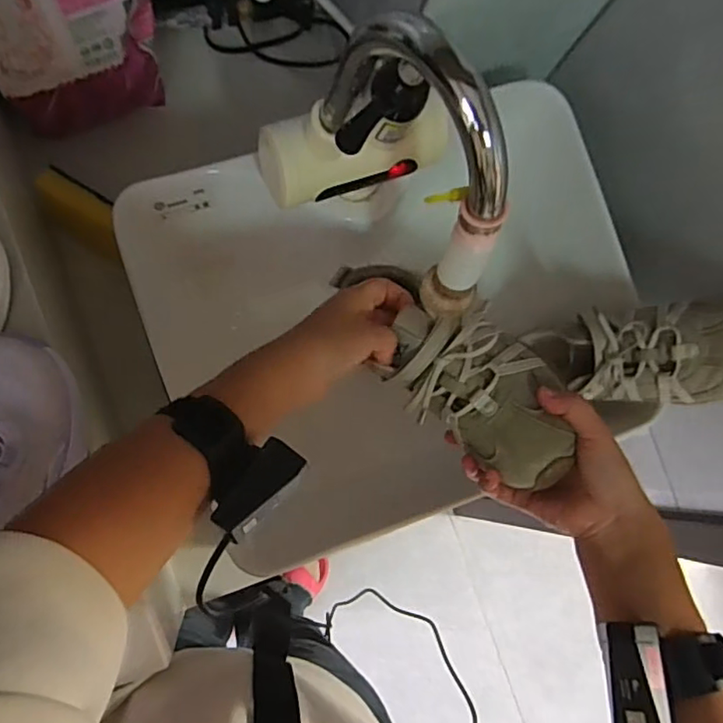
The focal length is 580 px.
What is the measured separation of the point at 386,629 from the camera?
4.446ft

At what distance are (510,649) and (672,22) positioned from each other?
1300 millimetres

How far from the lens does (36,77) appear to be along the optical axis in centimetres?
57.3

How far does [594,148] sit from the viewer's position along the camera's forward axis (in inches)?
28.24

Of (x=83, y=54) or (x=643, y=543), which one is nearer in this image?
(x=643, y=543)

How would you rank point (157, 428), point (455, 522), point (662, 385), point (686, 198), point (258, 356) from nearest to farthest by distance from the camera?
point (157, 428) < point (258, 356) < point (662, 385) < point (686, 198) < point (455, 522)

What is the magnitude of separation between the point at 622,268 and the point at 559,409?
0.25m

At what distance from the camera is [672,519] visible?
0.76 meters

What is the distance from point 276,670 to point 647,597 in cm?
27.8

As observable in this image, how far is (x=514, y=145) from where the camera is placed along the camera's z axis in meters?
0.70

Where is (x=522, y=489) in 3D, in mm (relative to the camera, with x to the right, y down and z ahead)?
(128, 108, 471)

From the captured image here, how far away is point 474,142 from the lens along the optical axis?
34.4 centimetres

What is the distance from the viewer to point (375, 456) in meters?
0.79

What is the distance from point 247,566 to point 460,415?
0.24 metres

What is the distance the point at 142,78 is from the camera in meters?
0.64

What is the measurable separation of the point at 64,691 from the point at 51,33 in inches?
23.01

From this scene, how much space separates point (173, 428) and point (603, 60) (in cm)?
60.5

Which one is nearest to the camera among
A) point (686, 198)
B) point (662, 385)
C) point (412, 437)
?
point (662, 385)

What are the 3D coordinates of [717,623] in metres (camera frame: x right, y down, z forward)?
(0.990, 0.750, 1.635)

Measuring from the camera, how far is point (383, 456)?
79.3cm

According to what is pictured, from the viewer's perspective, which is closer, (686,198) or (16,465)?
(16,465)

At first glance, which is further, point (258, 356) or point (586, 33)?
point (586, 33)

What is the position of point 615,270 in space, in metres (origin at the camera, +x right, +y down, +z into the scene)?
(0.255, -0.084, 0.643)
